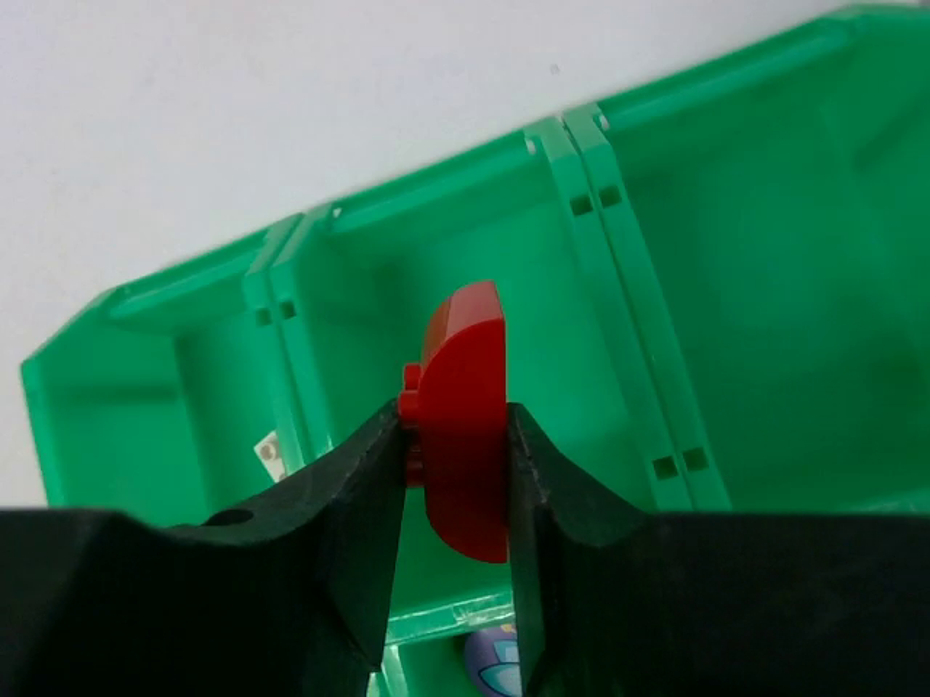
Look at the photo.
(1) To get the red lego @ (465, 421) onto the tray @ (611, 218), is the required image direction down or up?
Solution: up
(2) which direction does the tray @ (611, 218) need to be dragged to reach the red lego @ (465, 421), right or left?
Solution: left
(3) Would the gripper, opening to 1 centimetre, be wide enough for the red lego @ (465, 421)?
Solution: no
